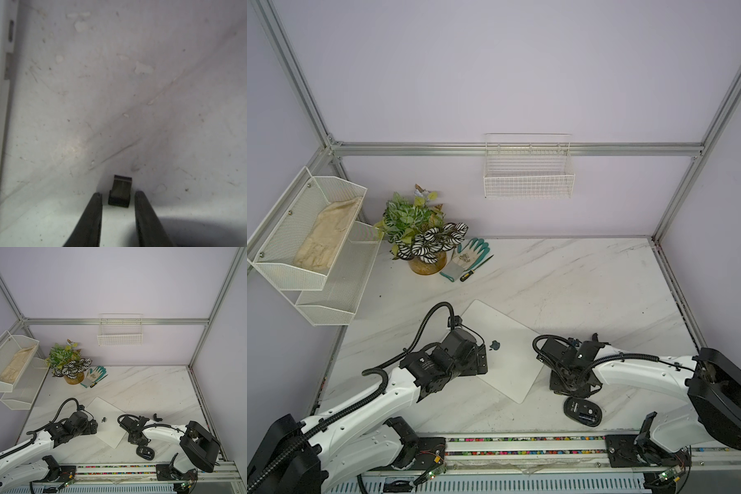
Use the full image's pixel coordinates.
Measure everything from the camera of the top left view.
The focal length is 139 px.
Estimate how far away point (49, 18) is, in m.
0.066
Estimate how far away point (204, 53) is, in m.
0.069
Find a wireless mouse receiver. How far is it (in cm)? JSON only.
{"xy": [119, 191], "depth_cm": 9.3}
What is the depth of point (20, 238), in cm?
11.4
